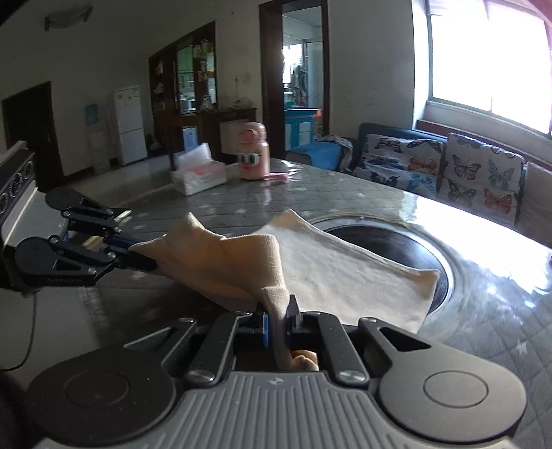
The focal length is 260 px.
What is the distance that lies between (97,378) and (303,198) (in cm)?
54.5

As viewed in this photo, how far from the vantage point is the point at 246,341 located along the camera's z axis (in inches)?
3.54

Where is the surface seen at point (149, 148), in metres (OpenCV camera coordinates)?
(-2.359, -1.708, 4.191)

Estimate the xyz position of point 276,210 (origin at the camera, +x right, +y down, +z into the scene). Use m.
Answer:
(0.001, -0.058, 0.516)

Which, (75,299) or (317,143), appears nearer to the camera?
(75,299)

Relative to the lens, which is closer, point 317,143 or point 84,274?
point 84,274

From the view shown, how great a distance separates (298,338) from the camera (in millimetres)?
93

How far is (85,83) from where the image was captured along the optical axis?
299.2cm

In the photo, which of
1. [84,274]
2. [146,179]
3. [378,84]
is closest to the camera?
[84,274]

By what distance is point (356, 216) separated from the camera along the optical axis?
1.625ft

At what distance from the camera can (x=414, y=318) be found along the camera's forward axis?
0.26m

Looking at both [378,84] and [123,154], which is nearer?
[378,84]

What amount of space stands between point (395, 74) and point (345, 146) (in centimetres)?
80.5

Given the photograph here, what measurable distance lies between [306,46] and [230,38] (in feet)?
5.63

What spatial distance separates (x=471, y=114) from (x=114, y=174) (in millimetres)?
4998

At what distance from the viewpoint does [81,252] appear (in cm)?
18.5

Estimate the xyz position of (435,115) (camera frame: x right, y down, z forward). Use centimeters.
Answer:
(156.8, -122.1, 194.1)

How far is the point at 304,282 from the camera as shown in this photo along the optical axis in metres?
0.32

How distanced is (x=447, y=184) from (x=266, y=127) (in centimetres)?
204.9

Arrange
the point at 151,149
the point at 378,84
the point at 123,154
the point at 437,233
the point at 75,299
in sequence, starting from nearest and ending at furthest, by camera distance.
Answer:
the point at 75,299
the point at 437,233
the point at 378,84
the point at 123,154
the point at 151,149

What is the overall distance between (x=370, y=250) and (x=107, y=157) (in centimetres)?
489.0

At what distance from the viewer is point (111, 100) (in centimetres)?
339.5

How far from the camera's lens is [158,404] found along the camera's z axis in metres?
0.04
